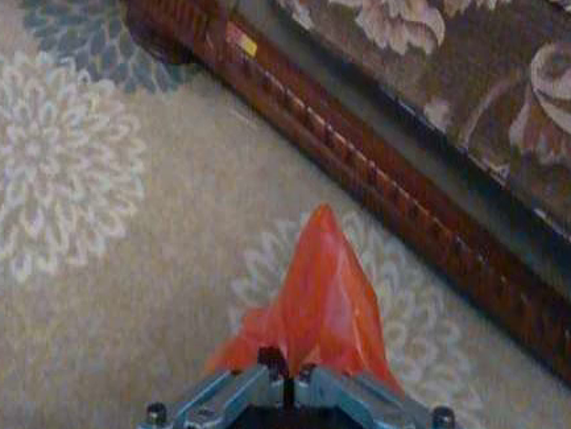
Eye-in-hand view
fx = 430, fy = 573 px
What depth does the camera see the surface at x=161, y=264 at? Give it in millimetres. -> 614
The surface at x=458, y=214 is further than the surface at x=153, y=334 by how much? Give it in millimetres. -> 120
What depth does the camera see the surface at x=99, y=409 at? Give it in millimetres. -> 495
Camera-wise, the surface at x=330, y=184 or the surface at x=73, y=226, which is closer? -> surface at x=73, y=226
